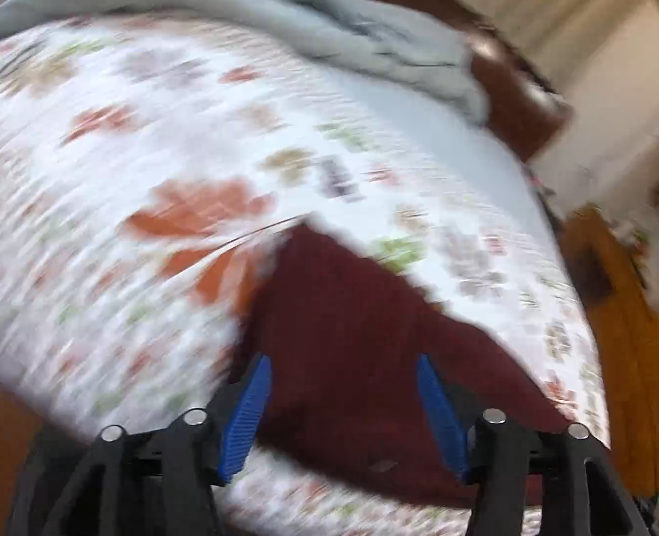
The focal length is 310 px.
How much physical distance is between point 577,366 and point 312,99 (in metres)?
0.842

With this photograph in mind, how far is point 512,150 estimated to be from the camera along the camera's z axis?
1693 mm

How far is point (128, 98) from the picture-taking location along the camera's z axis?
0.847 ft

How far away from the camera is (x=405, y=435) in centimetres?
21.7

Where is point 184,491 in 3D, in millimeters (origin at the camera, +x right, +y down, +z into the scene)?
(-32, 48, 47)

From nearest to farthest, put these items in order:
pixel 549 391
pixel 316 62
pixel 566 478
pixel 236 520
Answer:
1. pixel 566 478
2. pixel 236 520
3. pixel 549 391
4. pixel 316 62

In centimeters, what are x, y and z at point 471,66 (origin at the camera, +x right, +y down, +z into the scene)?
(84.6, -125.3, 142.2)

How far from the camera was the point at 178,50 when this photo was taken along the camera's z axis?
0.377 metres

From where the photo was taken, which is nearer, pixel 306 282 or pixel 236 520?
pixel 236 520

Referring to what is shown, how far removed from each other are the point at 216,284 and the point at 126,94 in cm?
27.3

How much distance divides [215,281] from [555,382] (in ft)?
1.936

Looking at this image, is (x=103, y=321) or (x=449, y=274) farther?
(x=449, y=274)

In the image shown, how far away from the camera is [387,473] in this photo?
0.197m

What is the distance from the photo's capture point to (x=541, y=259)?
29.30 inches

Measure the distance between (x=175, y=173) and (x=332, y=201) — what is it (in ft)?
0.625

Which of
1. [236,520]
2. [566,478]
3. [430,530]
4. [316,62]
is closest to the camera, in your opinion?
[566,478]

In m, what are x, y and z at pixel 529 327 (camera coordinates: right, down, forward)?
(0.368, 0.107, 0.470)

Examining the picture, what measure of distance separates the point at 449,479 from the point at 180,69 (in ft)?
2.019

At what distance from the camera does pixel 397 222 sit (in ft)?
1.430

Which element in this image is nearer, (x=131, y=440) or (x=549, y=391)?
(x=131, y=440)

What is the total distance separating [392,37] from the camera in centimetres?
86.5

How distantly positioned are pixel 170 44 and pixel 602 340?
2.289m

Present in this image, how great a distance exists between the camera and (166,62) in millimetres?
341
